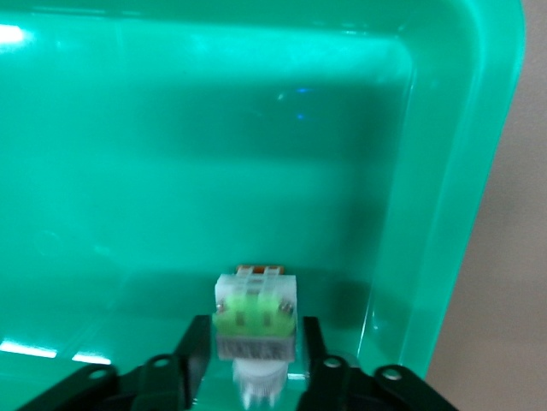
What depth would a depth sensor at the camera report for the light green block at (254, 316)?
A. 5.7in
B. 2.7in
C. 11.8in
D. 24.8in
A. 5.7in
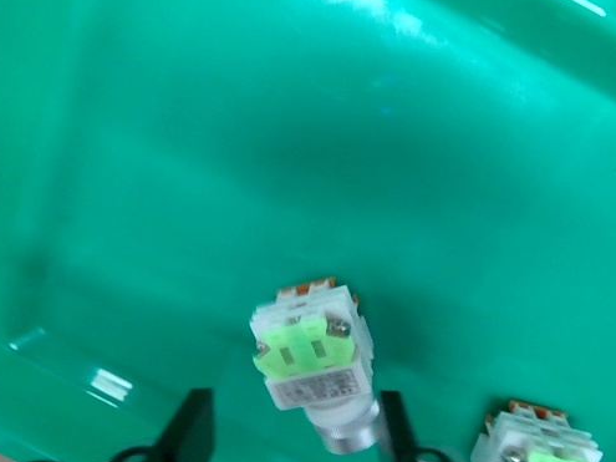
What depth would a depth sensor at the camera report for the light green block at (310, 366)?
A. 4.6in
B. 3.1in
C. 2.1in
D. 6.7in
D. 6.7in
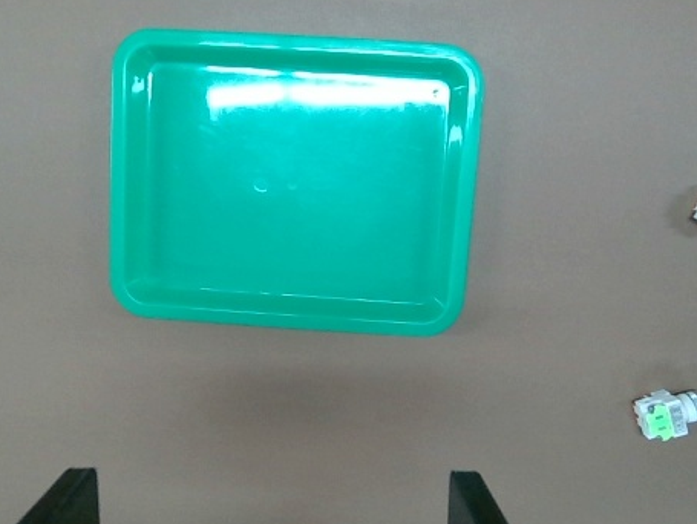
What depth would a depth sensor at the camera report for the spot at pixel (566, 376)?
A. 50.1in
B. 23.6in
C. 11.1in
B. 23.6in
